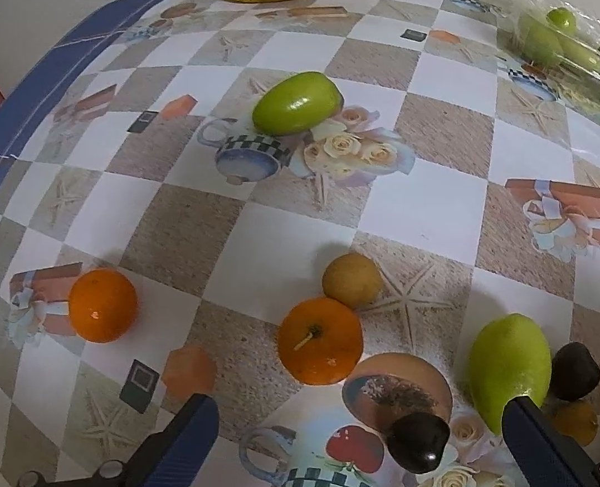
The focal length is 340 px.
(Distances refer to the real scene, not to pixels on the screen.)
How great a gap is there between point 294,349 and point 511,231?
0.139m

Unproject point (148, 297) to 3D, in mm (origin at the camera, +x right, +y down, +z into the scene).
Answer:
(-87, 28, 181)

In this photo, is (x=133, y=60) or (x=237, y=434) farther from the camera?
(x=133, y=60)

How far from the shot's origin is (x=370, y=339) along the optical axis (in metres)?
0.156

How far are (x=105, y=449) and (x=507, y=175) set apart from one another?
29.4cm

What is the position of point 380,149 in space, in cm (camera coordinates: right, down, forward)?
(4.8, -6.0, 20.5)

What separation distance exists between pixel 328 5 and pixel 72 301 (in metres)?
0.355

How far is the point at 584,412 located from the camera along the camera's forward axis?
0.104 m

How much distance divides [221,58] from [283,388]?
0.275 meters

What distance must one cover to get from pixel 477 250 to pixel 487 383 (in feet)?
0.258

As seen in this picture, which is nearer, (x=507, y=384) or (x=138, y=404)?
(x=507, y=384)

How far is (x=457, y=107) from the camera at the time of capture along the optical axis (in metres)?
0.216

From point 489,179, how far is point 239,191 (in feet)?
0.502

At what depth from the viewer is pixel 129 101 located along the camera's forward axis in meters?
0.270

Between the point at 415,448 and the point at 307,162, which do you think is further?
the point at 307,162

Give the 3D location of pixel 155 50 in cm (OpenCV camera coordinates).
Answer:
(-16.4, -21.3, 30.7)

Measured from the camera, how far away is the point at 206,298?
17.6 cm

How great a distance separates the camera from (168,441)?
0.076 meters

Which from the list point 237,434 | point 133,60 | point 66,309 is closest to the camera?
point 237,434

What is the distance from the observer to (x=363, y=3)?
30.6cm

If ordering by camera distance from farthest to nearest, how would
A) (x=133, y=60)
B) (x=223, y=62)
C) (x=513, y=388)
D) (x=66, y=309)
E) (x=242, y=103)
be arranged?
(x=133, y=60), (x=223, y=62), (x=242, y=103), (x=66, y=309), (x=513, y=388)

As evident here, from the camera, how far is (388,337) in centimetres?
15.5

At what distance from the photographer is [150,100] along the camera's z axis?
10.36 inches
